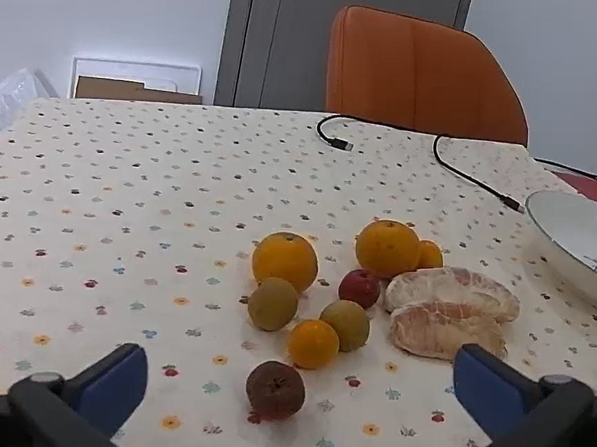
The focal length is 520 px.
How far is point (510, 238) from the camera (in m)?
0.458
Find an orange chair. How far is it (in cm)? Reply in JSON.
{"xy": [420, 78], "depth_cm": 88.4}
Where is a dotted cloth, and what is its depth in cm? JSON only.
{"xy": [88, 210], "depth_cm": 35.0}
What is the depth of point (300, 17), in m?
1.747
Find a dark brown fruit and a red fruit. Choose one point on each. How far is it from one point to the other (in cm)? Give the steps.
Dark brown fruit: at (275, 389), depth ≈ 21.4 cm
Red fruit: at (359, 287), depth ≈ 30.7 cm
Offset in the image plane ≈ 5.7 cm
Depth offset = 30.7 - 21.4 = 9.3 cm
Straight-line distance = √(offset in the image plane² + depth offset²) = √(5.7² + 9.3²) = 10.9 cm
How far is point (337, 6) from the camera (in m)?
1.754
